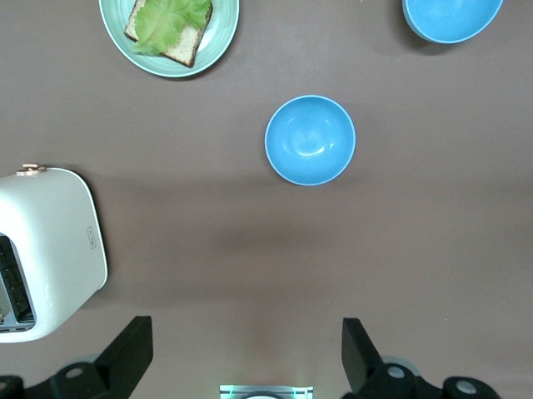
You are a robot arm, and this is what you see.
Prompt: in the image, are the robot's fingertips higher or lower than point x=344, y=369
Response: Higher

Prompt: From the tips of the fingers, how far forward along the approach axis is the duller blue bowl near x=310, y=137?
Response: 14.4 inches

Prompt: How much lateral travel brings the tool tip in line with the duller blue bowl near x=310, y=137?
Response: 3.0 inches right

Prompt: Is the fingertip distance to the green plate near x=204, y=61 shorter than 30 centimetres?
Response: No

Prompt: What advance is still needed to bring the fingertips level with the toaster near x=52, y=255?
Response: 10.6 inches

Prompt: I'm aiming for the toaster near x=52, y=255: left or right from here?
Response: Left

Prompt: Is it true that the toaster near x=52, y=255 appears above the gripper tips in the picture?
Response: Yes

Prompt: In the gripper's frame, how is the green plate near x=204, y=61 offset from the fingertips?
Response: 3.5 inches left, 9.7 inches up and 13.6 inches forward

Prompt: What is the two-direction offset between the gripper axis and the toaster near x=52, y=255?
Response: 11.2 inches left and 1.3 inches down

